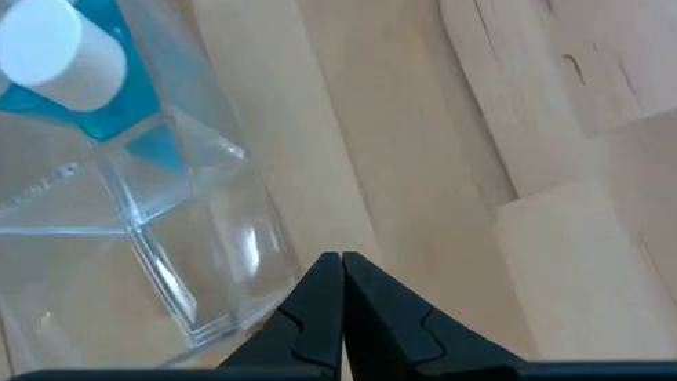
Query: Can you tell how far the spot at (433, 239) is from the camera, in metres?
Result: Around 0.185 metres
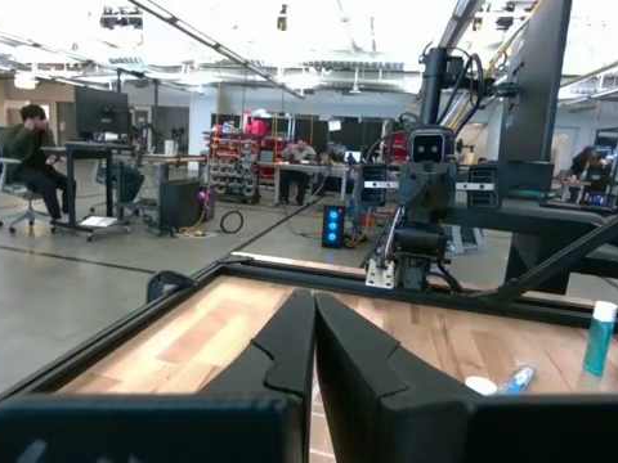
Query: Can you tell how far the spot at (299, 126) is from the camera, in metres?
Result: Around 4.762 metres
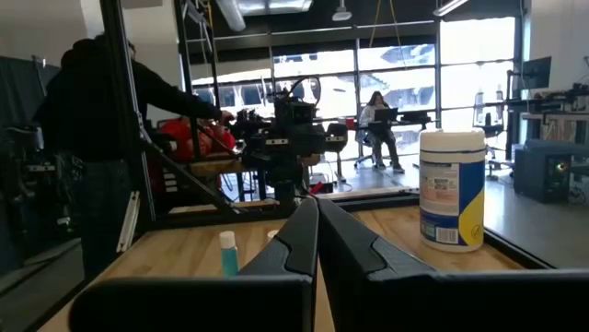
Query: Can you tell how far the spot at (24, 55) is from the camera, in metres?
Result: Around 3.001 metres
